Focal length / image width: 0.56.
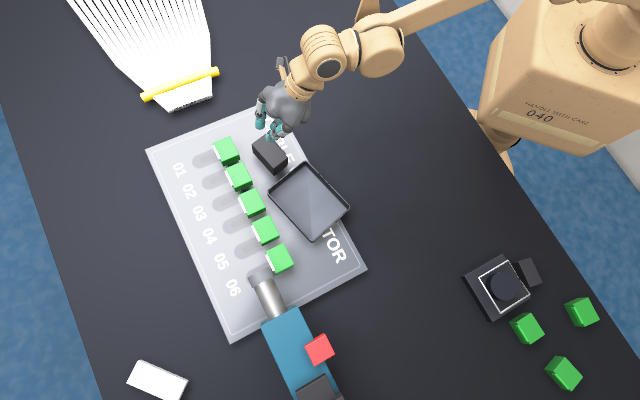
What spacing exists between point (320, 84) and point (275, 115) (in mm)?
108

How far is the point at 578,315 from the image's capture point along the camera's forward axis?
936mm

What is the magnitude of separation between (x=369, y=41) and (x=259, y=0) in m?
0.707

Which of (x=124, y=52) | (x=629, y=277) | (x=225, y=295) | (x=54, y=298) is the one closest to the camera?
(x=225, y=295)

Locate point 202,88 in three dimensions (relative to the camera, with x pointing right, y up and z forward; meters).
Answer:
(-0.330, 0.313, 1.026)

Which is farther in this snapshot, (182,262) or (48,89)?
(48,89)

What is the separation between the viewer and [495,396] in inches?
35.07

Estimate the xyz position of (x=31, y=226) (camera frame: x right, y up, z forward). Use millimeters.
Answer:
(-1262, -116, 1598)

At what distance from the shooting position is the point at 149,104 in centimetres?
102.3

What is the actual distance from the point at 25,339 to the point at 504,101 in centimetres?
194.4

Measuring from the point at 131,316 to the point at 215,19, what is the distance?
88.3cm

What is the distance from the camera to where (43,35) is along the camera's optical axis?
1.052 metres

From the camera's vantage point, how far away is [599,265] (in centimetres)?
182.0

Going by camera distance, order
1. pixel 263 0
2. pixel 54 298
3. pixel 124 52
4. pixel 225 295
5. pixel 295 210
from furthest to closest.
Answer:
pixel 54 298 > pixel 263 0 > pixel 124 52 > pixel 295 210 > pixel 225 295

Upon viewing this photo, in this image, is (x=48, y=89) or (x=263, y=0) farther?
(x=263, y=0)

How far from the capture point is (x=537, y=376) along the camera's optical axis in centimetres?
91.5

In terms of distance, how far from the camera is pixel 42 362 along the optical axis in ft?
4.765

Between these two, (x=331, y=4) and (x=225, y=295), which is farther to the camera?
(x=331, y=4)

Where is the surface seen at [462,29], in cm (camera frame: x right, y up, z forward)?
(84.8, 101.5, 217.4)

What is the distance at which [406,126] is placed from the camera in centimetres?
108.7

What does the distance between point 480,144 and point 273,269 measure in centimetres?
71.4

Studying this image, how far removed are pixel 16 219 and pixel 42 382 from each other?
696mm

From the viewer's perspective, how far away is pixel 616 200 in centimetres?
193.9
